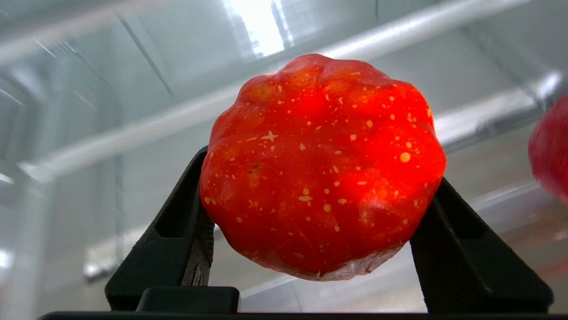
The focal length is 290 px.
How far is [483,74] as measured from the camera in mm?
265

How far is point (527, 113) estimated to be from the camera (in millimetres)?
285

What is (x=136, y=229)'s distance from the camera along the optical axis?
0.903ft
